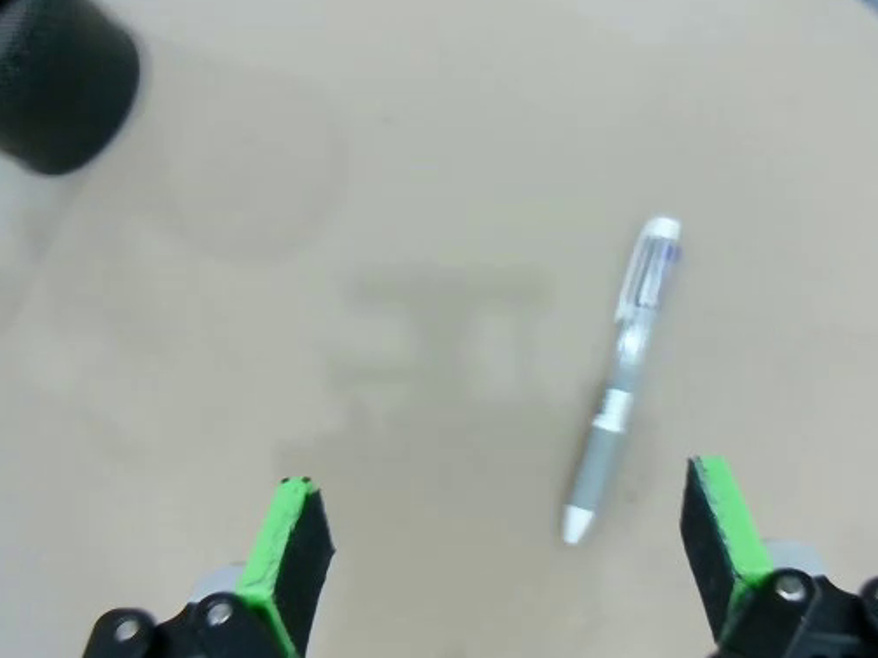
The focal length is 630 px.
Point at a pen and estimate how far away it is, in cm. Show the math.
Location: (658, 243)
Endpoints: (568, 543), (666, 217)
Apparent span = sqrt((666 - 568)^2 + (543 - 217)^2) = 340 px
Physical span: about 14.9 cm
Distance from the camera = focal length * physical span / apparent span = 630 * 14.9 / 340 = 27.6 cm
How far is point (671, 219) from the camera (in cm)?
27.1
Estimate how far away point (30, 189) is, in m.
0.23
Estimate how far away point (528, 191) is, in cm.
26.3
